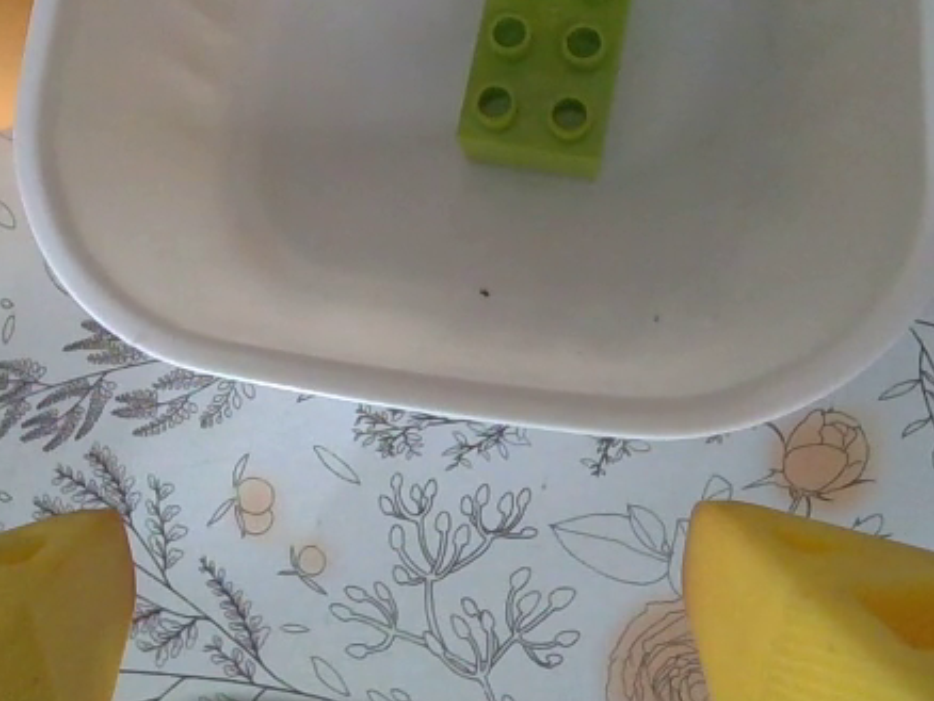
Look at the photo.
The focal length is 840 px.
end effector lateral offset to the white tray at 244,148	left 4 centimetres
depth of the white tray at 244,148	21 centimetres
